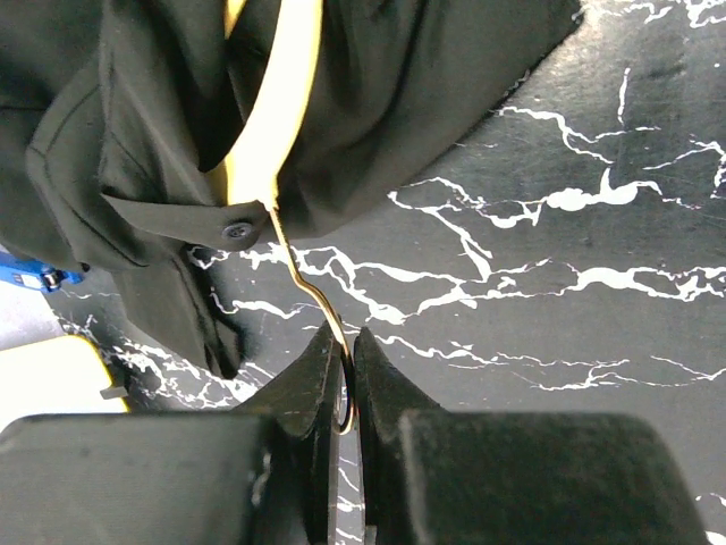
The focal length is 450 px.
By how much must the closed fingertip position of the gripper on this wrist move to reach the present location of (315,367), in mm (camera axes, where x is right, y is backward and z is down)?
(-7, 49, 2)

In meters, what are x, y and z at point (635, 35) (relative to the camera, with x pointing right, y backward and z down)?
(0.084, -0.131, -0.071)

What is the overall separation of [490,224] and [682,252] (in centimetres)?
6.7

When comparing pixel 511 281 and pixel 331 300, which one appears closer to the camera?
pixel 511 281

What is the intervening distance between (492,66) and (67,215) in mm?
215

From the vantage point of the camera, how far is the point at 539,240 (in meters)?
0.176

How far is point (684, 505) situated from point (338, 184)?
184mm

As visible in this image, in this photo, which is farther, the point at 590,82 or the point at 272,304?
the point at 272,304

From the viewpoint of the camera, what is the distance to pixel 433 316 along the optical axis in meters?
0.225

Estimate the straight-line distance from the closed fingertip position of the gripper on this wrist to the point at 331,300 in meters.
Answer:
0.112

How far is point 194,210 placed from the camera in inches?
6.54

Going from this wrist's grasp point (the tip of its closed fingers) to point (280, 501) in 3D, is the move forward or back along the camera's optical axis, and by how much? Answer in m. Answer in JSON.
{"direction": "back", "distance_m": 0.102}

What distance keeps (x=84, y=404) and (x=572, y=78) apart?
559 mm

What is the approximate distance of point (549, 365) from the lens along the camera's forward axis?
20.2 centimetres

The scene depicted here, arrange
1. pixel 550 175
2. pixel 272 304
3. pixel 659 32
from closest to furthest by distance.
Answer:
pixel 659 32
pixel 550 175
pixel 272 304

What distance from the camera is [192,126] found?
6.47 inches

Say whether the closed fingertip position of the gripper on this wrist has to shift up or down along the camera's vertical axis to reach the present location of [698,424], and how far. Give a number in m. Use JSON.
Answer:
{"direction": "down", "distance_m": 0.041}

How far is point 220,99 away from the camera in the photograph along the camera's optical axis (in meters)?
0.169

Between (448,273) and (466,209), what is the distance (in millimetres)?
34

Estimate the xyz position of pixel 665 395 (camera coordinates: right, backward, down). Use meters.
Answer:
(0.126, -0.179, 0.049)

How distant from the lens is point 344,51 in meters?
0.169

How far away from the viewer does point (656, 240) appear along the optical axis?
0.154 m

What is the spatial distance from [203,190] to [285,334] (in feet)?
0.521

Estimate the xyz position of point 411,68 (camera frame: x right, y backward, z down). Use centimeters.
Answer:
(2.2, -17.0, -8.0)

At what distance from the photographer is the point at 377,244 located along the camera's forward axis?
22.3cm

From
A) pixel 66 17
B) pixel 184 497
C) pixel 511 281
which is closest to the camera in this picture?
pixel 184 497

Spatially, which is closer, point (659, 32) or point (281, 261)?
point (659, 32)
